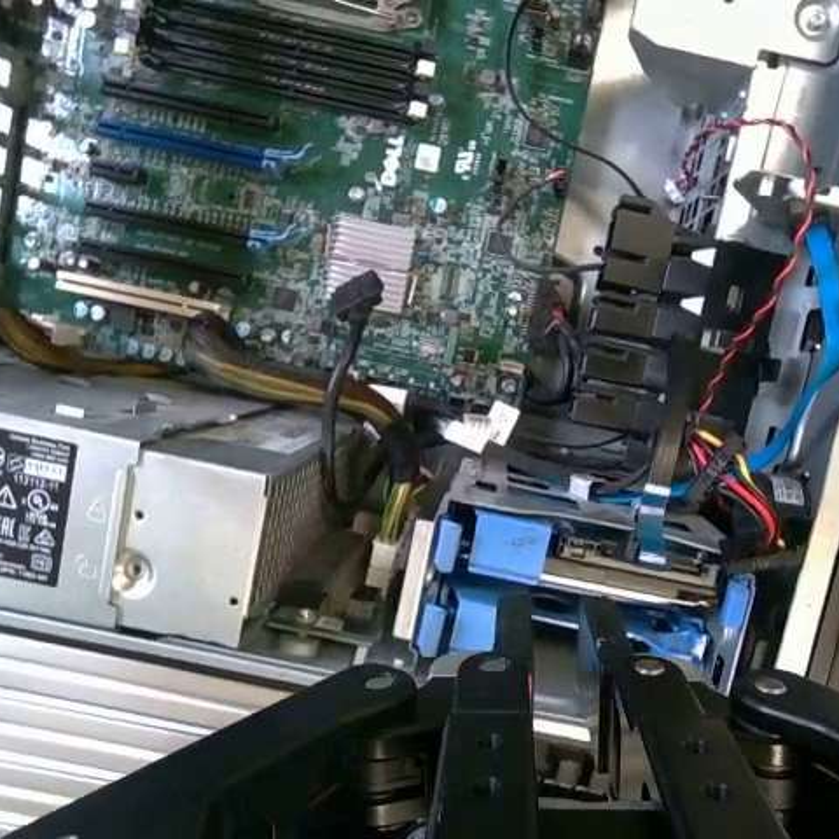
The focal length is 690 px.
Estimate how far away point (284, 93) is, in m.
0.358
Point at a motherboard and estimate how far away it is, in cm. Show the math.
Position in the image: (233, 156)
Edges: (25, 152), (560, 209)
Span in the image = √((560 - 25)² + (209 - 152)²) = 538 px
Actual span ≈ 28.7 cm
Distance = focal length · actual span / span in the image = 690 · 28.7 / 538 = 36.8 cm
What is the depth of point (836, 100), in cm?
28.4
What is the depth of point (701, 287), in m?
0.291
